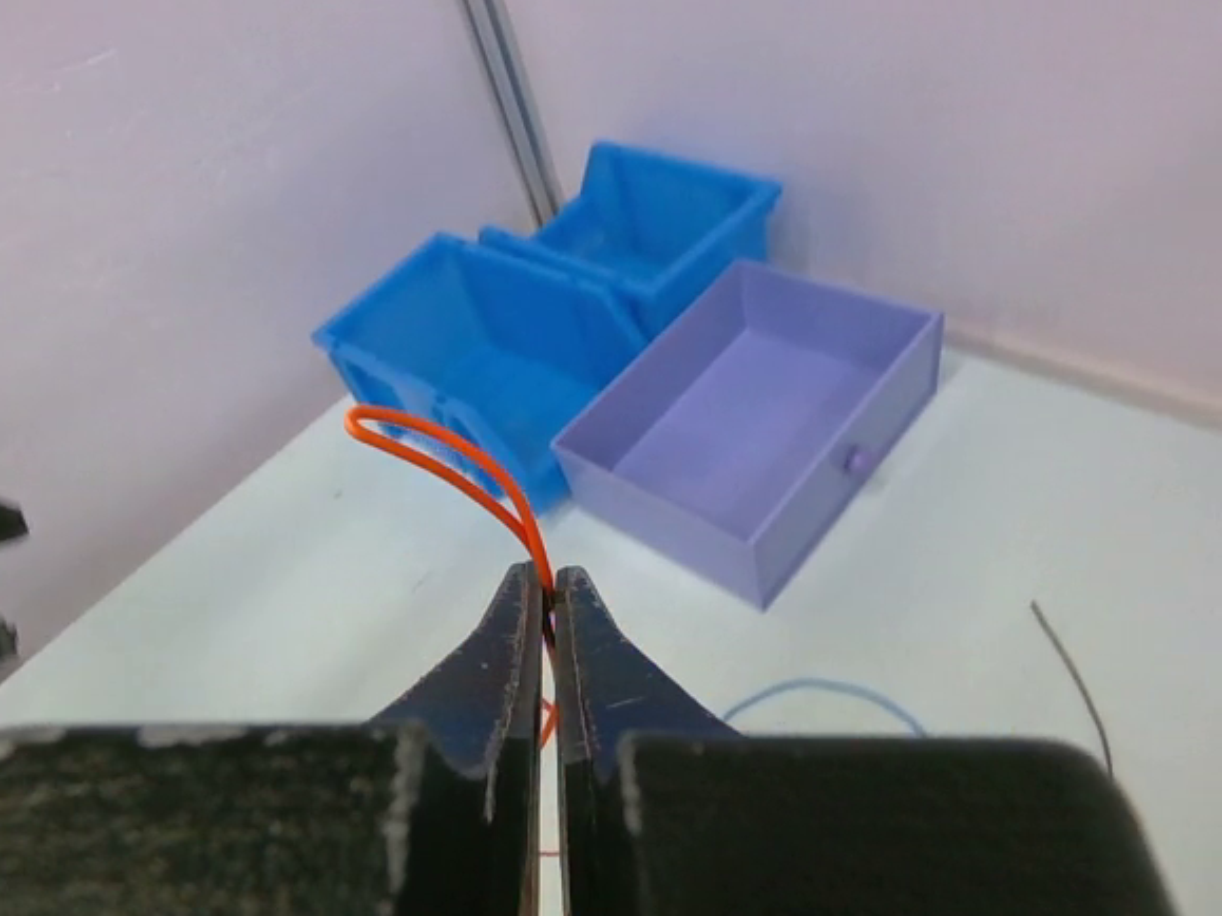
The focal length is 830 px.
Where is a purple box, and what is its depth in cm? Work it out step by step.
Pixel: (746, 427)
Opposite edges: (662, 333), (859, 486)
Apparent size = √((859 - 662)² + (486 - 333)²) = 249 px
True size ≈ 18.0 cm
Distance from the camera = focal length · true size / apparent size = 830 · 18.0 / 249 = 60.0 cm
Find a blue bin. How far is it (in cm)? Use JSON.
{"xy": [657, 222], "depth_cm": 74.8}
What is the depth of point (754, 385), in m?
0.644
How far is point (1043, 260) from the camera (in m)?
0.553
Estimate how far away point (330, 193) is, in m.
0.746
